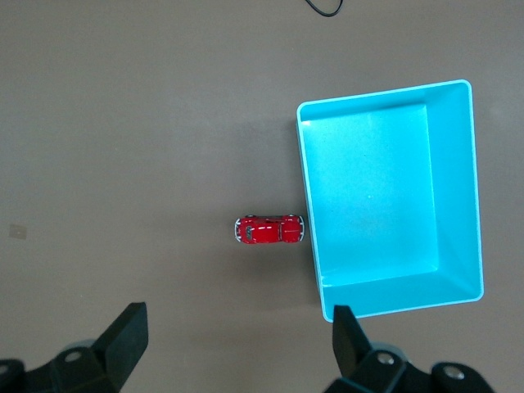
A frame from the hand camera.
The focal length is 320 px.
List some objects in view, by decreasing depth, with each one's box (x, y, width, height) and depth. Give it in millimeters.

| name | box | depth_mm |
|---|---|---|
| blue plastic bin | [297, 80, 186, 242] | 541 |
| red toy car | [235, 215, 70, 29] | 519 |

